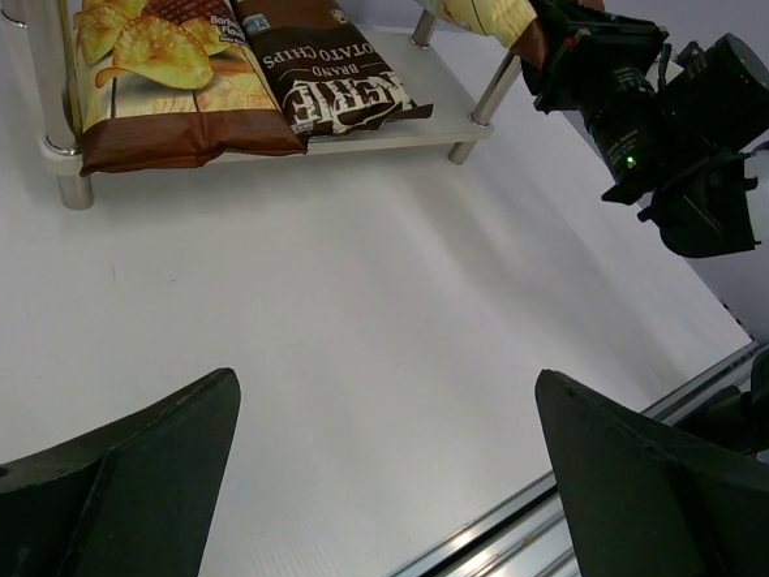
[request] Exercise: find the lateral displacement from the fingertips to the bag seen at (177, 94).
(a) right 6.9 in
(b) left 6.9 in
[reply] (b) left 6.9 in
[request] What forward advance puts the fingertips level with the bag seen at (177, 94)?
(a) 12.2 in
(b) 5.5 in
[reply] (a) 12.2 in
